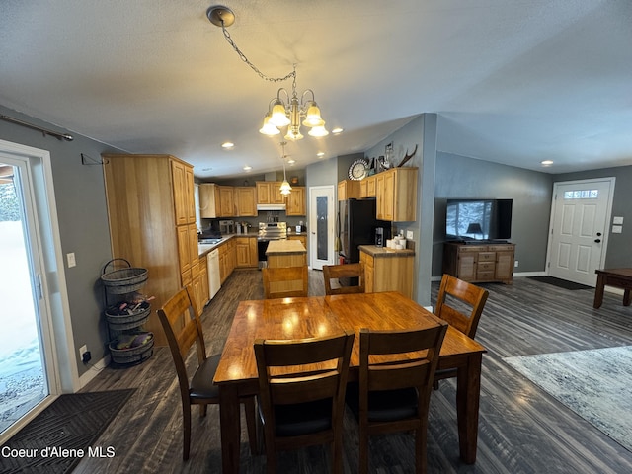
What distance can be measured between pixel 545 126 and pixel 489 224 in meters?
2.28

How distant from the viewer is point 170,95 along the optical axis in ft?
6.41

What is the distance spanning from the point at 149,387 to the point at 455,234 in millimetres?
5411

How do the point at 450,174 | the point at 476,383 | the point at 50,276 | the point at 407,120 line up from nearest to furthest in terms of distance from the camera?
the point at 476,383 → the point at 50,276 → the point at 407,120 → the point at 450,174

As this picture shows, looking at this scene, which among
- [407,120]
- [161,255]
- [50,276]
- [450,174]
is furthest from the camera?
[450,174]

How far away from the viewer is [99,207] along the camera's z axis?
2.65 meters

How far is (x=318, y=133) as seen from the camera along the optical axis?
1929 millimetres

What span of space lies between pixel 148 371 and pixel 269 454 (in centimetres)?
197

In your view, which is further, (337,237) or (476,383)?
(337,237)

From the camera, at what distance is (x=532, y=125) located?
11.3ft

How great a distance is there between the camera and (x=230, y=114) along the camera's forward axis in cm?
253

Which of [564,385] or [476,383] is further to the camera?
[564,385]

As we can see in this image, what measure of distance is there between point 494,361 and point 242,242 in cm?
551

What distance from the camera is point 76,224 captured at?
92.5 inches

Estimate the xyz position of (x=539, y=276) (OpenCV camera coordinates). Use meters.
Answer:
(4.96, 0.86, 5.90)

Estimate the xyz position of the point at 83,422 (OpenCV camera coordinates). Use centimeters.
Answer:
(-173, 138, 198)

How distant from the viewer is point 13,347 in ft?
7.29

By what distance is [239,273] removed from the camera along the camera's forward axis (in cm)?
648

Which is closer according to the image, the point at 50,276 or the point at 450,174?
the point at 50,276

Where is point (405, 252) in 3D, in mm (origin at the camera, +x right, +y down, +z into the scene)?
(1274, 218, 3793)

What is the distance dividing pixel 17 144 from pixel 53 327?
1.43 m

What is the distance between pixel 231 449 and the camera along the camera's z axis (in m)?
1.34

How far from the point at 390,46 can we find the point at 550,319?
411cm
